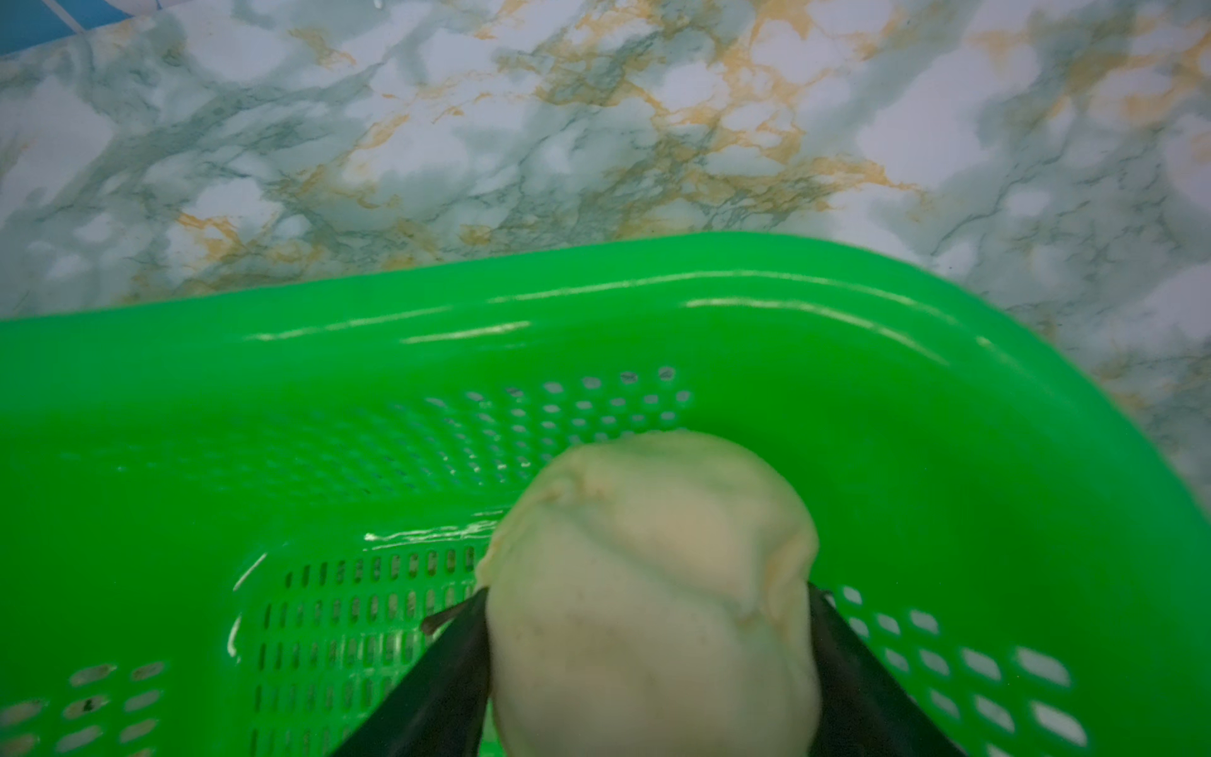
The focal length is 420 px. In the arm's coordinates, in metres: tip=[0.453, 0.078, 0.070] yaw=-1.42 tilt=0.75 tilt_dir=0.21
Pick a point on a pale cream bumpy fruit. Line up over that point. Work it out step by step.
Pale cream bumpy fruit: pixel (636, 655)
Spot straight below the gripper: (634, 607)
Gap right in the image ≈ 0.002 m
Gap up in the image ≈ -0.002 m
Image right, in the arm's axes = (cos(yaw), sin(yaw)) = (cos(-1.42), sin(-1.42)) = (0.150, -0.989)
Image up, in the arm's axes = (-sin(yaw), cos(yaw)) = (0.989, 0.150)
Move = gap right * image right + gap up * image up = 0.002 * (0.150, -0.989) + (-0.002) * (0.989, 0.150) = (-0.002, -0.002) m
New position = tip + move = (0.453, 0.078) + (-0.002, -0.002) = (0.451, 0.076) m
Distance to move = sqrt((-0.002)^2 + (-0.002)^2) = 0.003 m
Lined up already (within 0.02 m)? 0.003 < 0.02, so yes
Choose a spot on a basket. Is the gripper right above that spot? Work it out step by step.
Basket: pixel (271, 458)
Spot straight below the gripper: (634, 607)
Gap right in the image ≈ -0.088 m
Gap up in the image ≈ 0.031 m
Image right, in the arm's axes = (cos(yaw), sin(yaw)) = (cos(-1.42), sin(-1.42)) = (0.150, -0.989)
Image up, in the arm's axes = (-sin(yaw), cos(yaw)) = (0.989, 0.150)
Move = gap right * image right + gap up * image up = -0.088 * (0.150, -0.989) + 0.031 * (0.989, 0.150) = (0.017, 0.092) m
New position = tip + move = (0.453, 0.078) + (0.017, 0.092) = (0.470, 0.170) m
Distance to move = sqrt(0.017^2 + 0.092^2) = 0.094 m
Lined up (within 0.02 m)? 0.094 >= 0.02, so no
